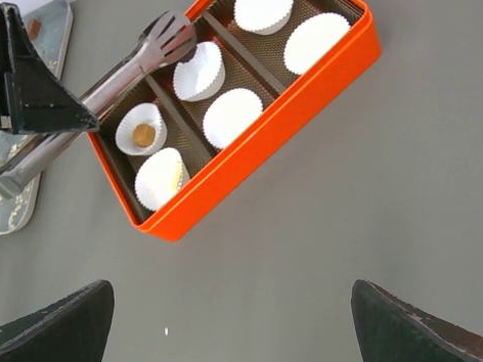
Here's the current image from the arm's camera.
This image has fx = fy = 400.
Gripper pointing at the orange box @ x=313, y=91 with under 47 millimeters of offset from its axis?
no
How far should the end effector advance along its axis to be level with the orange box @ x=313, y=91, in mm? Digits only.
283
